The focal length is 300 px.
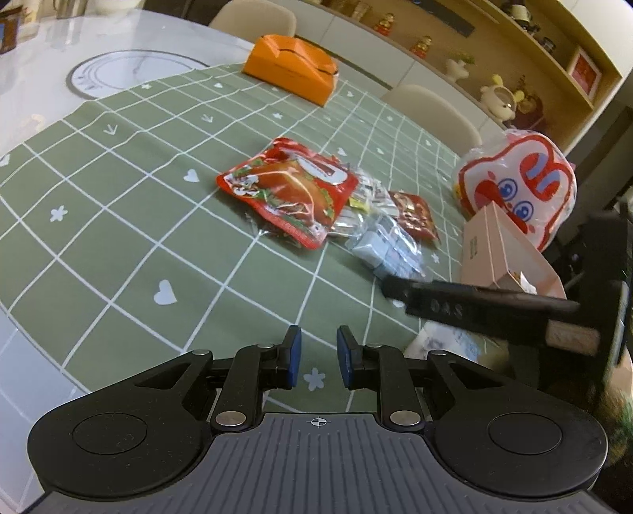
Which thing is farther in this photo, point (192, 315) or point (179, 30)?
point (179, 30)

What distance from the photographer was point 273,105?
1.250ft

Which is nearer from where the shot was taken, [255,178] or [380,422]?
[380,422]

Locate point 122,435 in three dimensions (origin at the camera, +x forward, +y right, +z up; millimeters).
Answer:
(46, -43, -39)

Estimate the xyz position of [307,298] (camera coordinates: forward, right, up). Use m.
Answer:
(0.201, -0.006, -0.026)

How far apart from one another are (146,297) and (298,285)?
0.102 metres

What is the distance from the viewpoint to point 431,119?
838 millimetres

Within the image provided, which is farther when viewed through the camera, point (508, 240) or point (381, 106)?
point (381, 106)

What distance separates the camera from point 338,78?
0.573 meters

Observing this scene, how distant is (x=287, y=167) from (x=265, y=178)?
0.024 meters

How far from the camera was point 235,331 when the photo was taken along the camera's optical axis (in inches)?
6.40

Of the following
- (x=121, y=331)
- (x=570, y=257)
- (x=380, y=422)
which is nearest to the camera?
(x=380, y=422)

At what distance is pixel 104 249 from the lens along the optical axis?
5.79 inches

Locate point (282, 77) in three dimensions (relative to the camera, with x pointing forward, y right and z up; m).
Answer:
(0.422, -0.056, 0.303)

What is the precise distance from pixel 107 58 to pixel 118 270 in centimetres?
41.5

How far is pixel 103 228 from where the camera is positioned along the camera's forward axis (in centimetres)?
15.4

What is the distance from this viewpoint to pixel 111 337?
0.124 m

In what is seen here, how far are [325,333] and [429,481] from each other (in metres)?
0.151

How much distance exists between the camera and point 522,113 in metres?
1.179

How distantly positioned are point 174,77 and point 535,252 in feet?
1.983

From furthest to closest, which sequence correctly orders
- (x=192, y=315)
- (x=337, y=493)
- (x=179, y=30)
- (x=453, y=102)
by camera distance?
1. (x=453, y=102)
2. (x=179, y=30)
3. (x=192, y=315)
4. (x=337, y=493)

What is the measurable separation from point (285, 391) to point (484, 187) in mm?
448

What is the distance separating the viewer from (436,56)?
3.905ft
